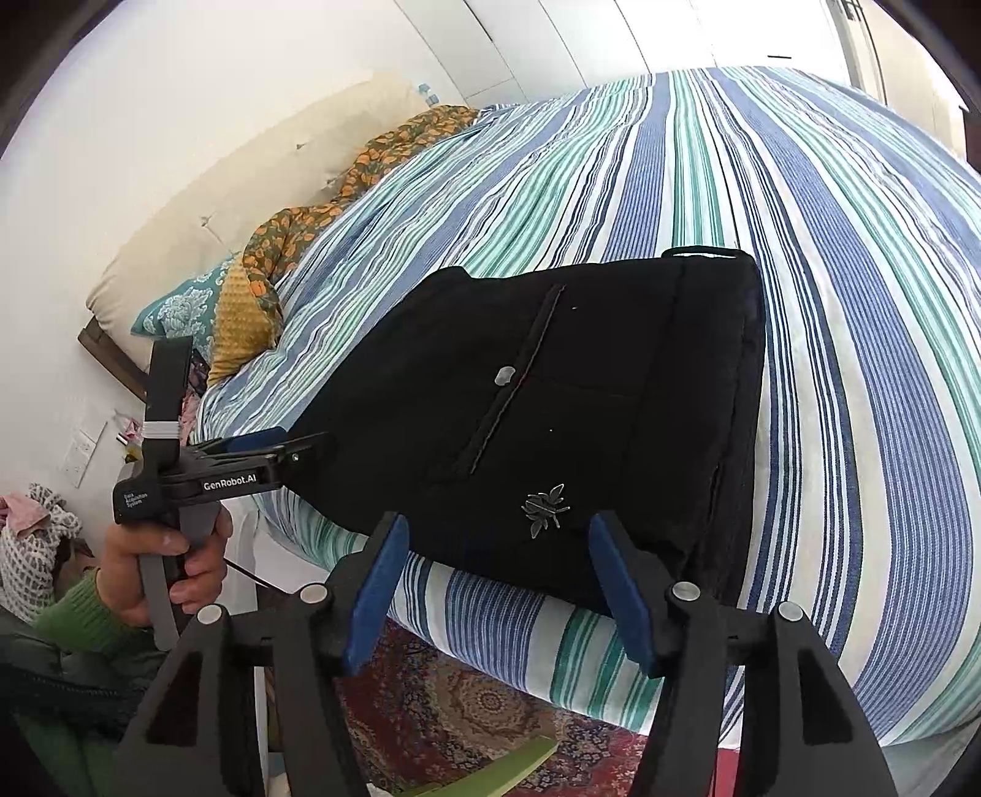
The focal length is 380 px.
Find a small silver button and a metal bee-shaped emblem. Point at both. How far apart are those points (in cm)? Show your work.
Small silver button: pixel (504, 376), depth: about 20.6 cm
Metal bee-shaped emblem: pixel (544, 506), depth: about 15.4 cm
Offset in the image plane: about 6.2 cm
Depth offset = 20.6 - 15.4 = 5.2 cm
Distance = sqrt(offset in the image plane^2 + depth offset^2) = sqrt(6.2^2 + 5.2^2) = 8.1 cm
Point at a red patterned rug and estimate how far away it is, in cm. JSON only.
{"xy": [466, 705], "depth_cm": 56.8}
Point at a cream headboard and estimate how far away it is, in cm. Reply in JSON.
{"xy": [246, 203], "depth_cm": 82.7}
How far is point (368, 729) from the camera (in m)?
0.595
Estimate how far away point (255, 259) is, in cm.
68.9
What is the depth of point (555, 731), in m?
0.483
